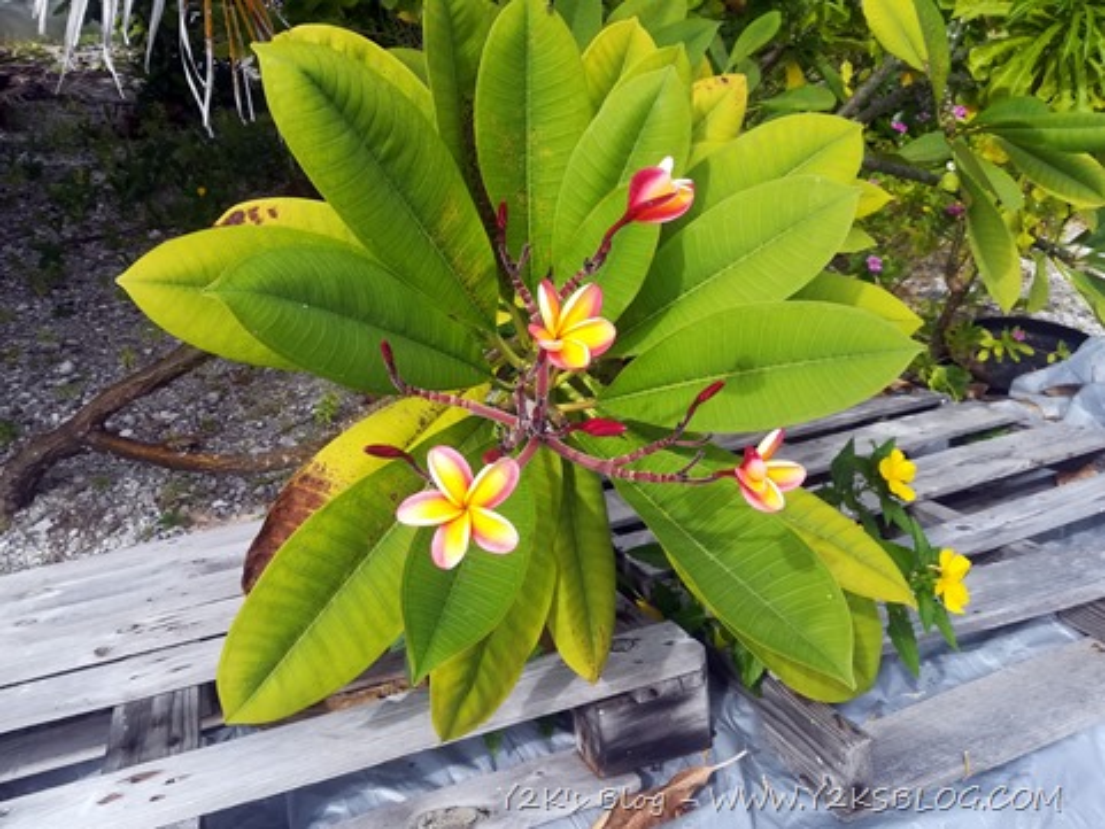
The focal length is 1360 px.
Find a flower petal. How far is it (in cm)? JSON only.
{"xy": [426, 508], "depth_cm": 72.2}
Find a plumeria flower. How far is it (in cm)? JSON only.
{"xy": [462, 506], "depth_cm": 73.0}
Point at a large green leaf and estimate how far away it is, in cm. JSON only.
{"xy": [761, 366], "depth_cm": 90.2}
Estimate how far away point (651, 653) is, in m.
1.14
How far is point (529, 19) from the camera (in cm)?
96.7
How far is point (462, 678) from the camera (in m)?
0.95
